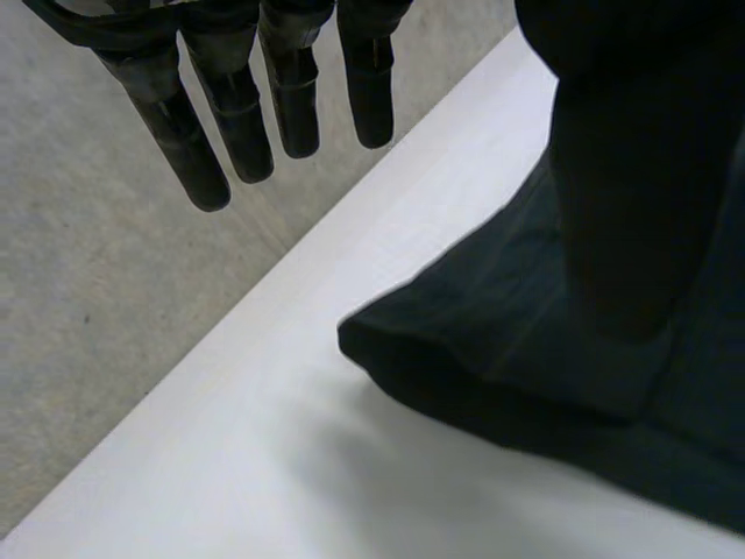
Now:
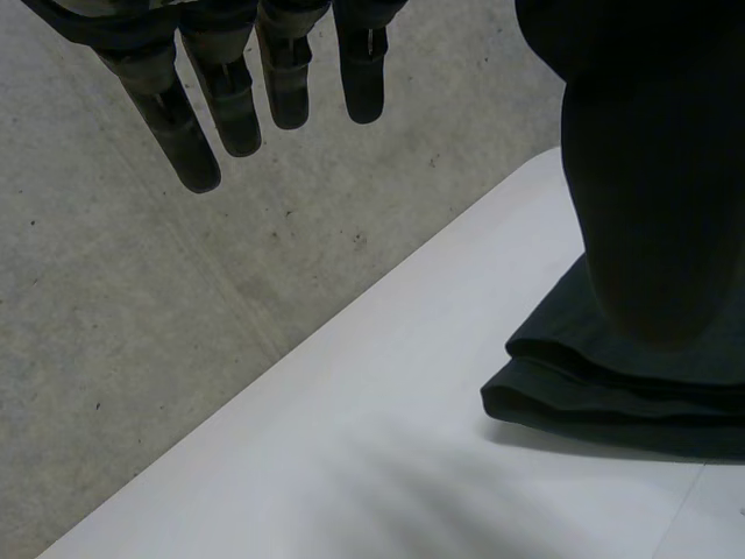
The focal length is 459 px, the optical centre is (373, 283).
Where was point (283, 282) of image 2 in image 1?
[278, 164]
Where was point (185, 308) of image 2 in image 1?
[171, 198]
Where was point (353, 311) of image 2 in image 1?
[362, 189]
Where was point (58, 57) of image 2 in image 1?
out of view
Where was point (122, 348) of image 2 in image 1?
[104, 250]
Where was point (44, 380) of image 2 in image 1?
[15, 293]
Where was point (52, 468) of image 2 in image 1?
[48, 395]
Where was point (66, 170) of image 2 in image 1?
out of view
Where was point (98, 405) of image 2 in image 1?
[87, 319]
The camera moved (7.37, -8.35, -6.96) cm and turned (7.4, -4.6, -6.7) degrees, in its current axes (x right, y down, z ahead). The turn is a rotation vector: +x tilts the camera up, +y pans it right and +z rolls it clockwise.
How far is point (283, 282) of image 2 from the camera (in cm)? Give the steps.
Match in image 1: (278, 164)
Lens distortion: small
Without the rotation = (278, 164) rotated by (-7.4, 4.6, 6.7) degrees = (328, 219)
Shift in y = 219 - 282 = -63 px
Pixels from centre = 219 - 283 = -64 px
Depth = (focal length * move down - pixels from centre * move ahead) / shift = (459 * (-8.35) - (-64) * (-6.96)) / (-63) = (-3832.65 - 445.44) / (-63) = -4278.09 / (-63) = 67.9 cm
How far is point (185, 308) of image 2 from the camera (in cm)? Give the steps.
Match in image 1: (171, 198)
Lens distortion: small
Without the rotation = (171, 198) rotated by (-7.4, 4.6, 6.7) degrees = (224, 240)
Shift in y = 240 - 308 = -68 px
Pixels from centre = 240 - 283 = -43 px
Depth = (focal length * move down - pixels from centre * move ahead) / shift = (459 * (-8.35) - (-43) * (-6.96)) / (-68) = (-3832.65 - 299.28) / (-68) = -4131.93 / (-68) = 60.8 cm
